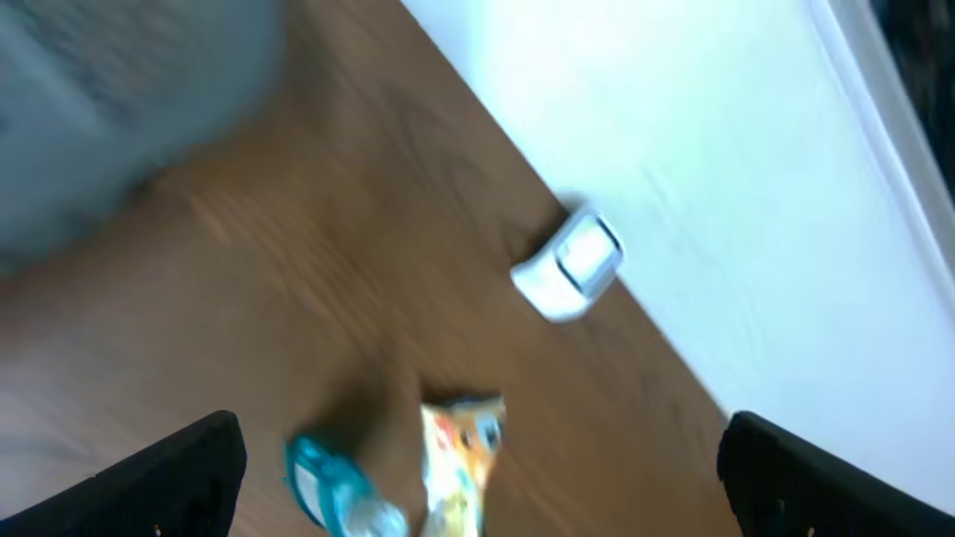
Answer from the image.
**Are my finger tips less than 20 cm off from the orange-printed packet seen at (463, 424)? Reply YES or NO.**
NO

